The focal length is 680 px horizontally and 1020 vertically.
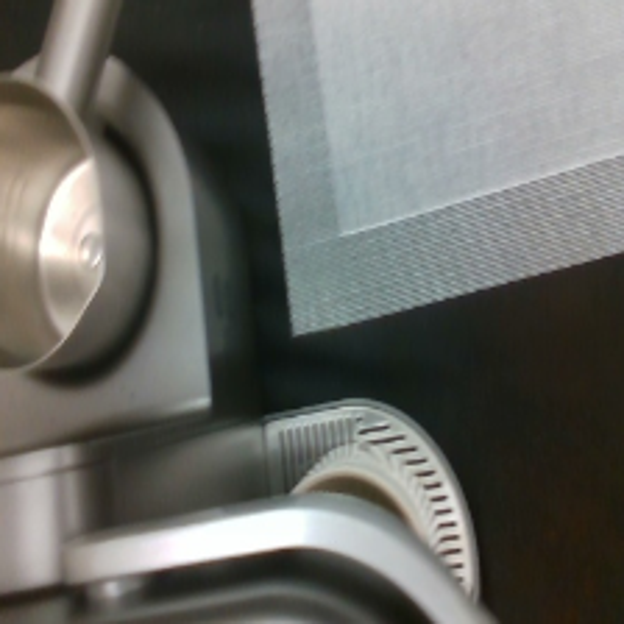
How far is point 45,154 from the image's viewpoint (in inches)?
15.01

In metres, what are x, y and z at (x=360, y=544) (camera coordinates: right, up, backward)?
(0.010, -0.040, -0.175)

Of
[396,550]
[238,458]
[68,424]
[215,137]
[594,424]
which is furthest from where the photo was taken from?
[215,137]

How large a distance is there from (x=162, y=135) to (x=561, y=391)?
0.275 metres

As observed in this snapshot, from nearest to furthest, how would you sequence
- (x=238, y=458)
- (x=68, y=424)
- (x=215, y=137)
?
(x=68, y=424)
(x=238, y=458)
(x=215, y=137)

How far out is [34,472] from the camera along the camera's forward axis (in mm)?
215

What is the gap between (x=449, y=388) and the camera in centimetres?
46.1

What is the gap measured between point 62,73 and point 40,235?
112 millimetres

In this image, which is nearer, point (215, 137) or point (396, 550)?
point (396, 550)

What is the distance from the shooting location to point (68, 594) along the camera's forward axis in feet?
0.671

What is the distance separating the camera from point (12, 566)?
213mm

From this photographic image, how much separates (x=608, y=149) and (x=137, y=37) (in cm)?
33.4

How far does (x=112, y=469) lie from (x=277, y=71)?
0.302 metres

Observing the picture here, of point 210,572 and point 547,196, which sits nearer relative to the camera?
point 210,572

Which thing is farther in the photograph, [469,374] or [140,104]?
[469,374]

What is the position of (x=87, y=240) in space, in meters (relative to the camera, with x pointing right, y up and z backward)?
(-0.138, 0.028, -0.404)

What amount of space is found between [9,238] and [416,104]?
0.265 metres

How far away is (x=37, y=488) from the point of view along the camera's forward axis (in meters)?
0.215

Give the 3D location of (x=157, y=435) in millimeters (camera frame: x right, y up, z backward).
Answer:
(-66, -33, -273)

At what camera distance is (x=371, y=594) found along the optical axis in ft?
0.577

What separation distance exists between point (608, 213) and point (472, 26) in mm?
124

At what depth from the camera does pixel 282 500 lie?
0.187 meters

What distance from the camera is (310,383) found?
0.473 m
